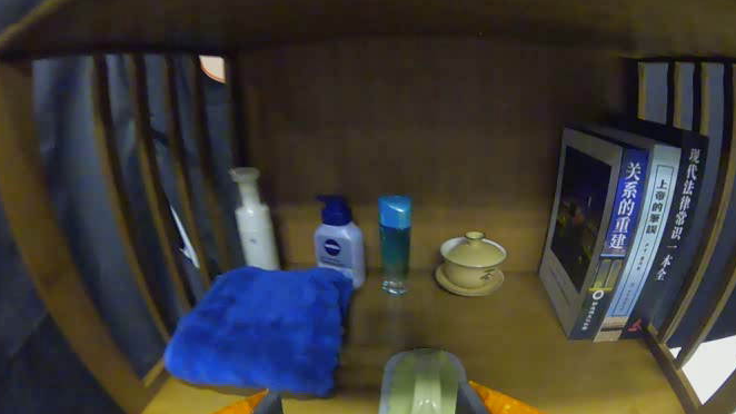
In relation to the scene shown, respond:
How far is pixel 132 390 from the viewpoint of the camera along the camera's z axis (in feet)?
0.779

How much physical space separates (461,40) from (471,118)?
0.124 m

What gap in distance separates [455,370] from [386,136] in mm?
338

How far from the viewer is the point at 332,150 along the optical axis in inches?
19.28

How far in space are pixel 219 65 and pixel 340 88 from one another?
0.185 meters

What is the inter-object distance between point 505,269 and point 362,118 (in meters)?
0.319

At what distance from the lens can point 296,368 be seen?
27.3 cm

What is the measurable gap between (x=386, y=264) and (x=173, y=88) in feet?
1.196

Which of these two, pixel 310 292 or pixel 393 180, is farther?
pixel 393 180

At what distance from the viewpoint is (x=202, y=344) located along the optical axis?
0.286m

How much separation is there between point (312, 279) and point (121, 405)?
0.260 metres

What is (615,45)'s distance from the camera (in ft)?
1.078

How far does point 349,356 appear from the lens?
13.44 inches

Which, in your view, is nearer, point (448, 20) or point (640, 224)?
point (640, 224)

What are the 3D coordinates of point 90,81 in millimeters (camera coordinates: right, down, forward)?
(-249, -140, 229)

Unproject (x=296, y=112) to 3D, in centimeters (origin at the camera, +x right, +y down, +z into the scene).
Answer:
(-9.9, -15.2, 48.0)

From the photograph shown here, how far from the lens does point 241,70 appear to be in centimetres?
46.8

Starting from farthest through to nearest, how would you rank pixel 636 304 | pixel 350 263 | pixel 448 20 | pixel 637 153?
pixel 350 263 → pixel 448 20 → pixel 636 304 → pixel 637 153

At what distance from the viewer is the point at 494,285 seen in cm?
43.2

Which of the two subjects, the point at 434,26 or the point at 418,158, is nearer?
the point at 434,26

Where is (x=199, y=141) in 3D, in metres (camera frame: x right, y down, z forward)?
(-0.207, -0.097, 0.402)

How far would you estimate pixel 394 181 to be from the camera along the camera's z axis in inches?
19.28

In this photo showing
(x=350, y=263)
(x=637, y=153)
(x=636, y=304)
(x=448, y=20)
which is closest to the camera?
(x=637, y=153)
